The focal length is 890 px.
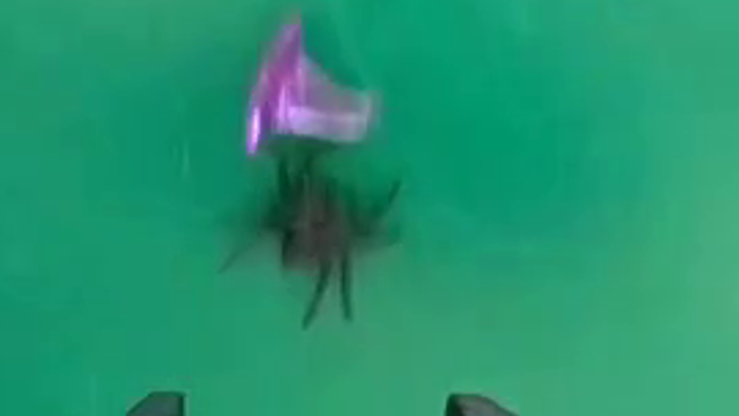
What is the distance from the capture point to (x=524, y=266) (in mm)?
168

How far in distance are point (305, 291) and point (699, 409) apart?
7.7 centimetres

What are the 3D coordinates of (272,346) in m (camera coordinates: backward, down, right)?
(-0.172, 0.027, -0.019)

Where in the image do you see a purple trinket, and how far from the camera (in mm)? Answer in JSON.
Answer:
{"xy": [299, 91], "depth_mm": 159}

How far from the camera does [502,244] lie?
0.167 m

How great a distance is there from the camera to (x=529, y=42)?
158 mm

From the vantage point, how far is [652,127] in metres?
0.162

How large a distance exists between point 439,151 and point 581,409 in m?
0.057

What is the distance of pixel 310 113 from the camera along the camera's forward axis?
16.0 cm

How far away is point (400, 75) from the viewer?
16.0 cm

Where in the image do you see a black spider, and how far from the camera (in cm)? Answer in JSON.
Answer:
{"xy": [321, 223], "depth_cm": 16.6}

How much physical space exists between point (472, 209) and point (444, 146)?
1.2cm

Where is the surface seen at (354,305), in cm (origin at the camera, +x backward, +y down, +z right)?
(-17.0, 1.8, -0.3)

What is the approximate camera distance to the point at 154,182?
0.165 m

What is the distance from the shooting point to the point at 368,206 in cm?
16.5
